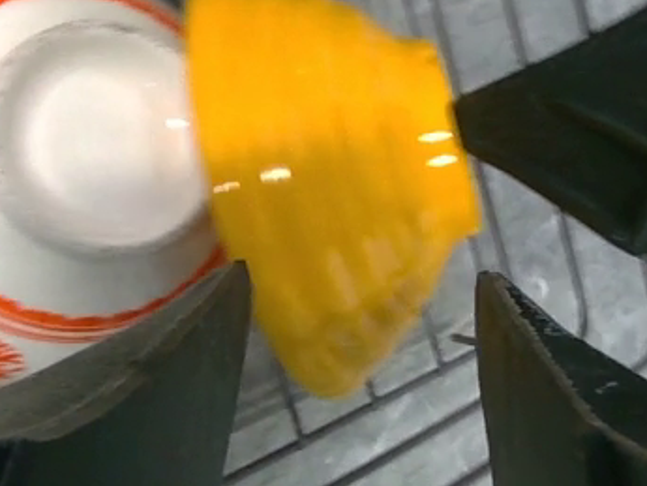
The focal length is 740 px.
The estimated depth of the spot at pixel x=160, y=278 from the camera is 171 mm.
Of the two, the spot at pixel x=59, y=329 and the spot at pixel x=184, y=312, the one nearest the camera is the spot at pixel x=184, y=312.
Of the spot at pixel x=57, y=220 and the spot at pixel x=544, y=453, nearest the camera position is the spot at pixel x=544, y=453.
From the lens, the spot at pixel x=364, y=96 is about 166 mm away.
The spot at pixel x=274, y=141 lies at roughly 160 mm from the camera.
